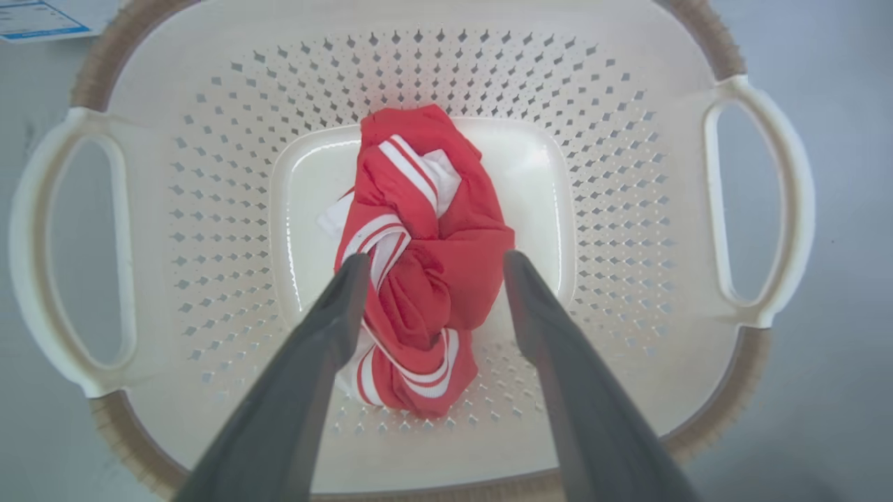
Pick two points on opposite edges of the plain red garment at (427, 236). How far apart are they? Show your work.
Physical size ~ 21.2 cm
Endpoints: (396, 407), (449, 119)
Size in pixels = sqrt((449 - 396)**2 + (407 - 119)**2) = 293 px
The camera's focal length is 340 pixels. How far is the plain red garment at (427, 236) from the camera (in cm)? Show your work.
Depth = focal length * physical size / size in pixels = 340 * 21.2 / 293 = 24.6 cm
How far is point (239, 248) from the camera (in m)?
0.233
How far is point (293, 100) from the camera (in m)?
0.232
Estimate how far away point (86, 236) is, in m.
0.301
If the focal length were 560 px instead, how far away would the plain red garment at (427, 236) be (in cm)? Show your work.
Depth = focal length * physical size / size in pixels = 560 * 21.2 / 293 = 40.5 cm
